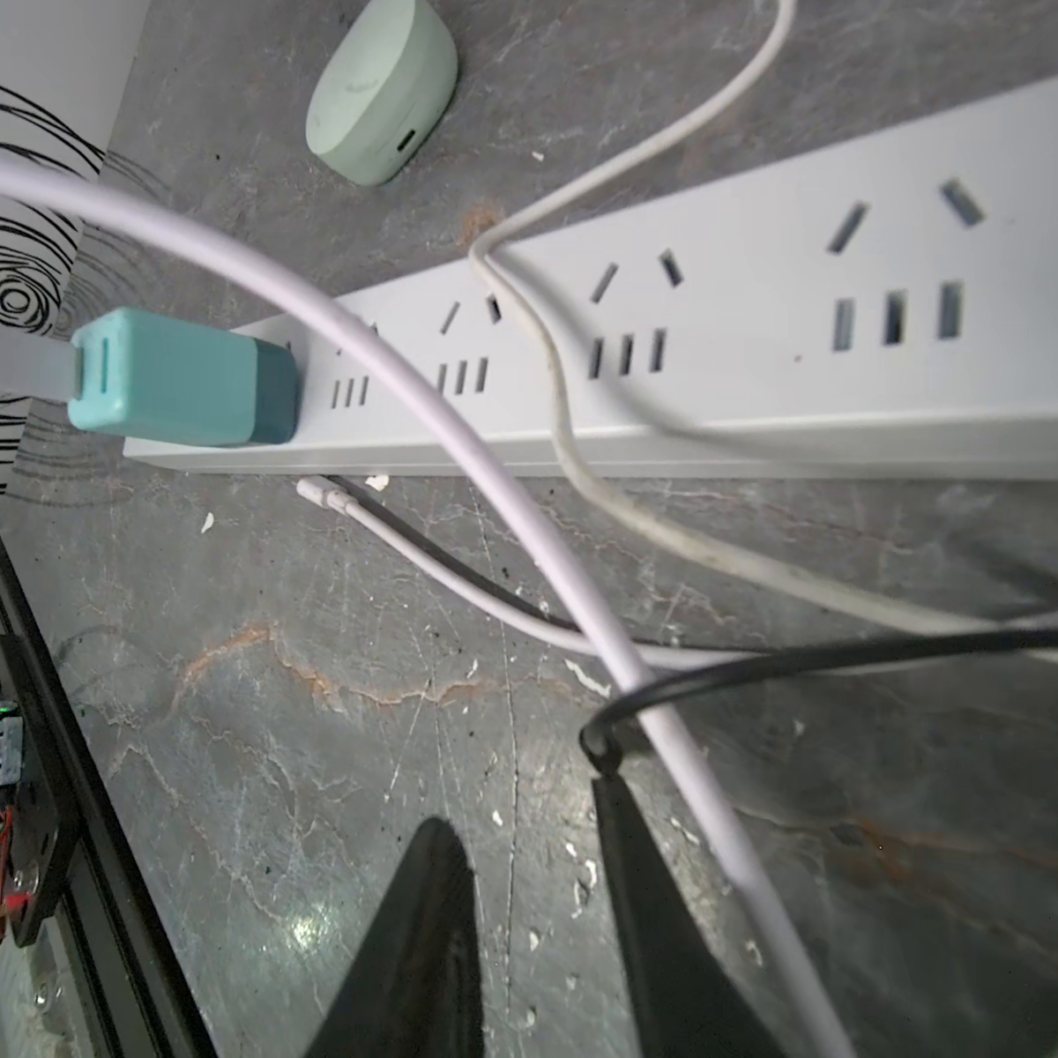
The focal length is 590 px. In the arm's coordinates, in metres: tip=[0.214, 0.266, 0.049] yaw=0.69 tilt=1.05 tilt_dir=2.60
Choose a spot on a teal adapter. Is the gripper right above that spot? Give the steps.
Teal adapter: pixel (188, 376)
Where the gripper would land: (549, 863)
Offset right in the image ≈ -0.100 m
Offset up in the image ≈ 0.113 m
Image right, in the arm's axes = (cos(yaw), sin(yaw)) = (cos(0.69), sin(0.69)) = (0.771, 0.637)
Image up, in the arm's axes = (-sin(yaw), cos(yaw)) = (-0.637, 0.771)
Move = offset right × image right + offset up × image up = -0.100 × (0.771, 0.637) + 0.113 × (-0.637, 0.771) = (-0.149, 0.023) m
New position = tip + move = (0.214, 0.266) + (-0.149, 0.023) = (0.065, 0.289) m
Distance to move = √((-0.149)² + 0.023²) = 0.151 m
Lined up (within 0.02 m)? 0.151 ≥ 0.02, so no
